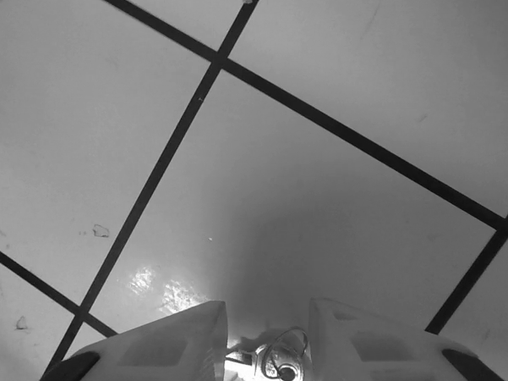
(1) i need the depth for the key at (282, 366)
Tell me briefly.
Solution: Somewhere near 4.2 in.
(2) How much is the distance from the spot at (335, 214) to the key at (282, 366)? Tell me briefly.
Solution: I'd say 2.1 in.
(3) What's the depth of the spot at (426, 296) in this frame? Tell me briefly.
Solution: Around 3.9 in.
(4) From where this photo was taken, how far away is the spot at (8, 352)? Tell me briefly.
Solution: Looks like 4.9 in.
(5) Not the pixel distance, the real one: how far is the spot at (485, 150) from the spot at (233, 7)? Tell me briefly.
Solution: It's about 3.4 in.
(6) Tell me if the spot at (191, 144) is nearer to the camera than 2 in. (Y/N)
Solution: N
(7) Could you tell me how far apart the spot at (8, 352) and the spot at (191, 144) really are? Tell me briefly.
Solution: About 4.1 in, straight-line.
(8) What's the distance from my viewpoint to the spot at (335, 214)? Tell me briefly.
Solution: About 4.0 in.
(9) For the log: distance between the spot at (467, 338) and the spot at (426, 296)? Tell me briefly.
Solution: Looks like 0.7 in.
